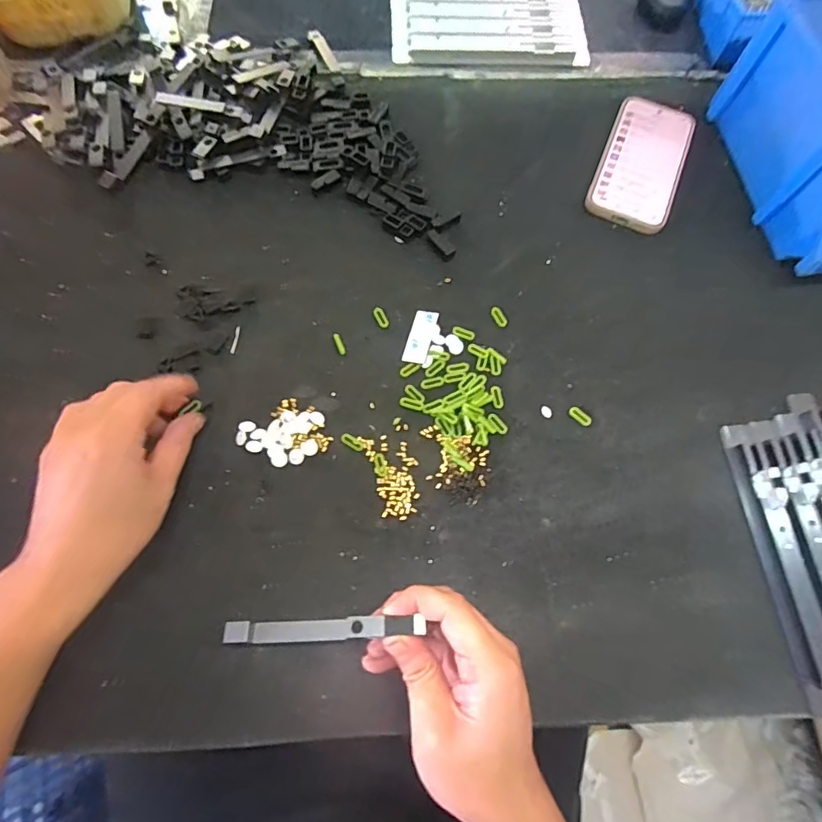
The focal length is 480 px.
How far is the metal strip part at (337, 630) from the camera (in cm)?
30.0
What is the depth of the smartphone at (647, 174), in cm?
49.4
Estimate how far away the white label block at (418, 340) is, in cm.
42.0
